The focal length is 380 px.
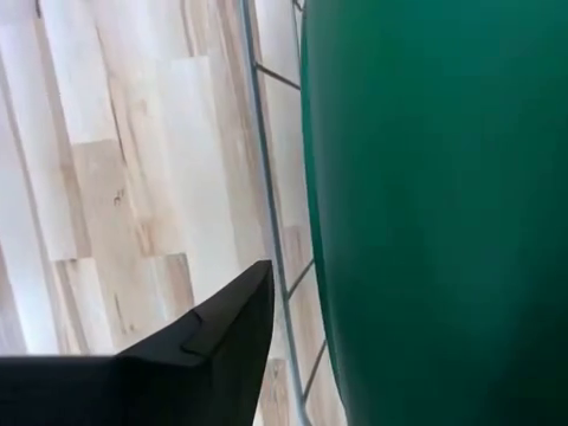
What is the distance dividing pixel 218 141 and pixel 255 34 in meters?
0.089

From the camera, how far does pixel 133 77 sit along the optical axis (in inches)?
12.84

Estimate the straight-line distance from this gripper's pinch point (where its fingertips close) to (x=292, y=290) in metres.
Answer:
0.231

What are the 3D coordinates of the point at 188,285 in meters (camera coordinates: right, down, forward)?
(-0.084, 0.065, 0.349)

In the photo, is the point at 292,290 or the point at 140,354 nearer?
the point at 140,354

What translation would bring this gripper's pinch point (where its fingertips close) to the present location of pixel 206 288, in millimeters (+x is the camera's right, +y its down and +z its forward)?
(-88, 48, 239)

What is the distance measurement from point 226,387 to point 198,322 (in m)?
0.012

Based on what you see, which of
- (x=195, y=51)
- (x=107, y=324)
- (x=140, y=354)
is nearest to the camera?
(x=140, y=354)

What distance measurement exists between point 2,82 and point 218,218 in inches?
8.52

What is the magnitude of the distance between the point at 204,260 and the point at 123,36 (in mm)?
197

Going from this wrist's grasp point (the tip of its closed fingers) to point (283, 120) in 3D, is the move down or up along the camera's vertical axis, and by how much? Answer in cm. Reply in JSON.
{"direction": "up", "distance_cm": 9.4}

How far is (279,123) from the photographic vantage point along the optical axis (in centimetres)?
31.2

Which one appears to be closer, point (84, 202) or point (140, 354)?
point (140, 354)

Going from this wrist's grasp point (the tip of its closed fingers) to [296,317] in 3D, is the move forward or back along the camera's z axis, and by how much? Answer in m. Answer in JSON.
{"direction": "forward", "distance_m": 0.230}

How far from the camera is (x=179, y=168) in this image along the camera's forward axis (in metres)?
0.334

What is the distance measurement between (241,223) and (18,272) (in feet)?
0.723

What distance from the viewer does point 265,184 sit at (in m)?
0.323

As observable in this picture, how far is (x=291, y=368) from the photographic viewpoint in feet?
1.133

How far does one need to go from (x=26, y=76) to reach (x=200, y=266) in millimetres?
218

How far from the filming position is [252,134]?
0.318 metres

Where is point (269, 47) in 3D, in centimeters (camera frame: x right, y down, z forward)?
(-1.1, -13.1, 30.4)

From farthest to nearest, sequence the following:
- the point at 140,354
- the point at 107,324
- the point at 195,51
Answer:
the point at 107,324
the point at 195,51
the point at 140,354

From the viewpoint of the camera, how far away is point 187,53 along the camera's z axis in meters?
0.316

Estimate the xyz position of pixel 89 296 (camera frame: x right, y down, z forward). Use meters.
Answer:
(-0.179, 0.077, 0.366)

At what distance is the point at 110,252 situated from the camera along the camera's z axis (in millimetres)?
356

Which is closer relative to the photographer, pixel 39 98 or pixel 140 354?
pixel 140 354

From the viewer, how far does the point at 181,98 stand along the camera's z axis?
0.323m
